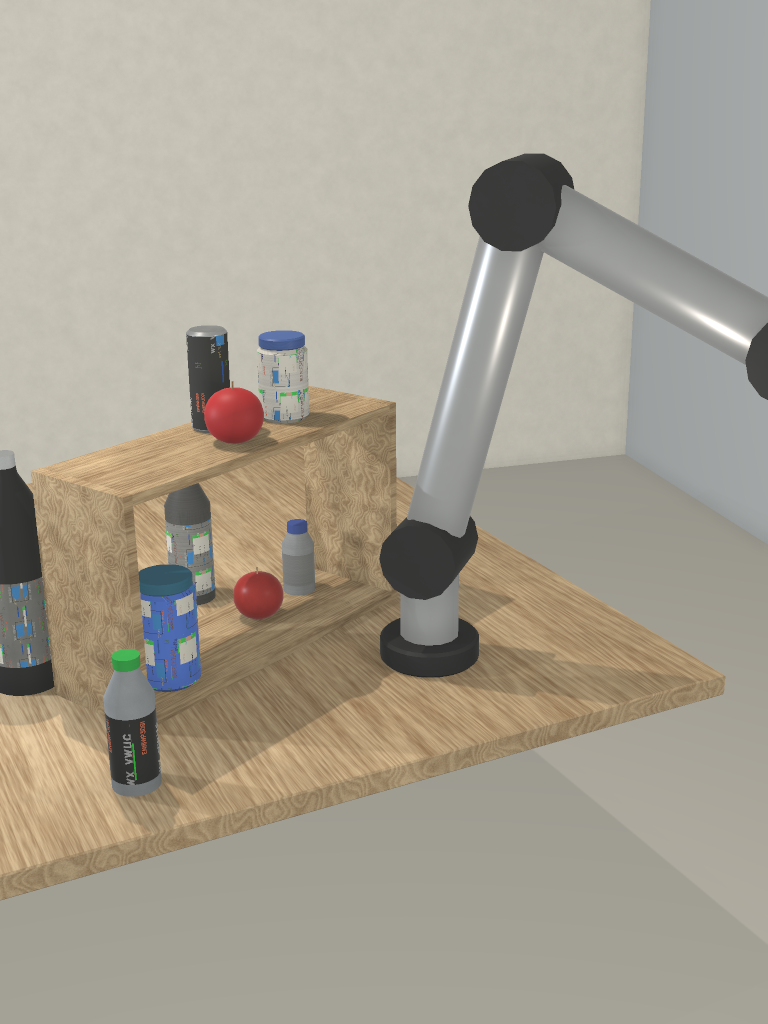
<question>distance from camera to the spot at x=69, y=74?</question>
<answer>4.43m</answer>
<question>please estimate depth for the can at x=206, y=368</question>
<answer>1.66m</answer>
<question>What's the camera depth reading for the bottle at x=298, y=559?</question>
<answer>1.88m</answer>
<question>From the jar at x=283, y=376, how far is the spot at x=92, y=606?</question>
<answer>0.40m</answer>
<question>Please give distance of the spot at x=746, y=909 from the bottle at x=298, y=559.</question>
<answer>1.37m</answer>
